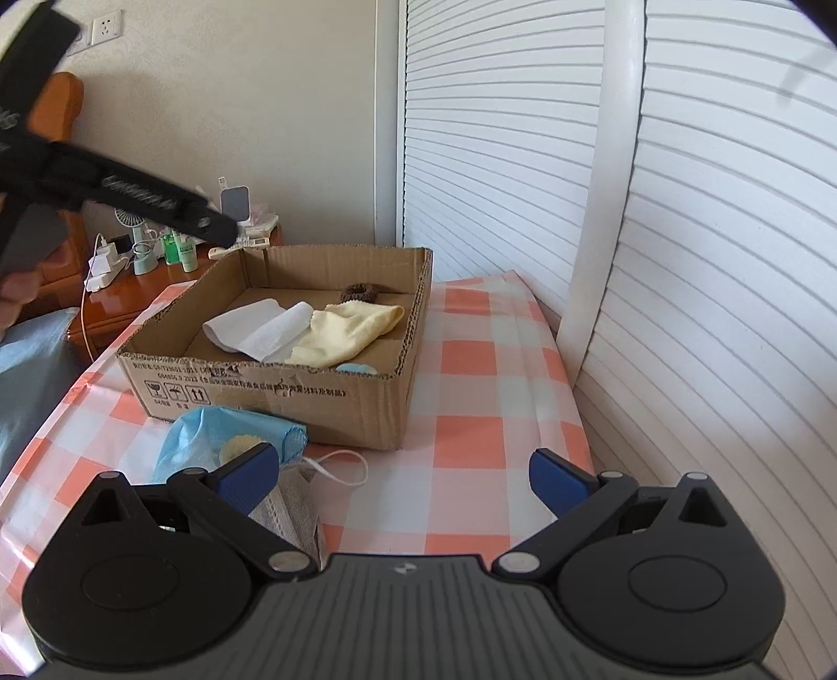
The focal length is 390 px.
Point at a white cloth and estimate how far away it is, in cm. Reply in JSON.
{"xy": [262, 331], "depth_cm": 36.8}
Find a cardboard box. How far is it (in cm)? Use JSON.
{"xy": [176, 371], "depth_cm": 26.5}
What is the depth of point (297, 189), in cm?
95.3
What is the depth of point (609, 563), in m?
0.056
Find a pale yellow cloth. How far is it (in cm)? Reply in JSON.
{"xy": [344, 329], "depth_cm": 37.5}
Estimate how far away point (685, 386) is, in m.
0.267
